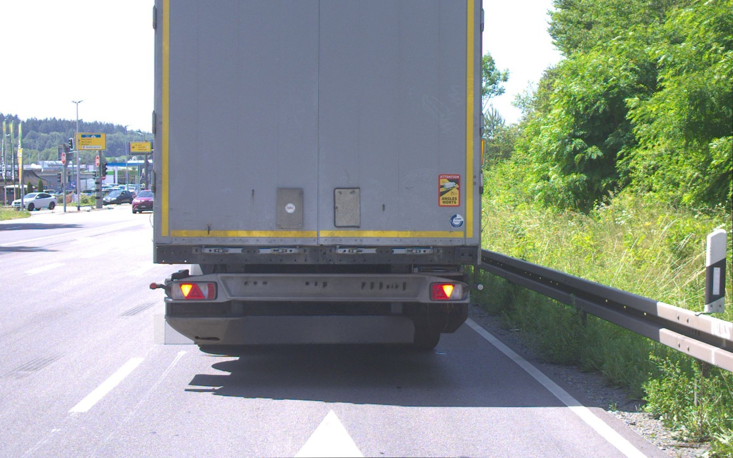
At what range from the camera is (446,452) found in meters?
7.89

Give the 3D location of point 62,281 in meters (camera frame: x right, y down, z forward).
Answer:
(-5.13, 0.96, 22.28)

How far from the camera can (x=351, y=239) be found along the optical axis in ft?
33.1

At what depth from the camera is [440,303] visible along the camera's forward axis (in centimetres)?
1026

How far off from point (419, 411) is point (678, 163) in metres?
18.7

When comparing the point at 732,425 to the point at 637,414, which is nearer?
the point at 732,425

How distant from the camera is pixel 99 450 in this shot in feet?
25.7

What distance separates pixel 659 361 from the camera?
10.8 metres

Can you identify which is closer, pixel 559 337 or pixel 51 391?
pixel 51 391

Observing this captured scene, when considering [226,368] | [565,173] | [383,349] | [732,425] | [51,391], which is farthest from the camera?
[565,173]

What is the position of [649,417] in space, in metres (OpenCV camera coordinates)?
(2.07, 1.39, 9.47)

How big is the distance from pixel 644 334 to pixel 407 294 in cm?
188

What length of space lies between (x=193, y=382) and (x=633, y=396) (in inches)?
138

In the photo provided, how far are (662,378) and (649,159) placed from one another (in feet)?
66.3

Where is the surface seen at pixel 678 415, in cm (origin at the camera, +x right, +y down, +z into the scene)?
(218, 132, 910)

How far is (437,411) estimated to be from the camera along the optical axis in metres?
9.70

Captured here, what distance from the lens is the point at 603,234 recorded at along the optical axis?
80.5 feet

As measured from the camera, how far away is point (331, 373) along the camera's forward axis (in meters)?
11.5

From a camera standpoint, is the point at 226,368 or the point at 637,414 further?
the point at 226,368

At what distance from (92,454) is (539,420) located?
315cm

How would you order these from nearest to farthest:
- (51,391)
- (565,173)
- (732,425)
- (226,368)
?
(732,425)
(51,391)
(226,368)
(565,173)

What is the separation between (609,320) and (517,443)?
3.57 metres

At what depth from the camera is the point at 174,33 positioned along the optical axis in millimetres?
9995
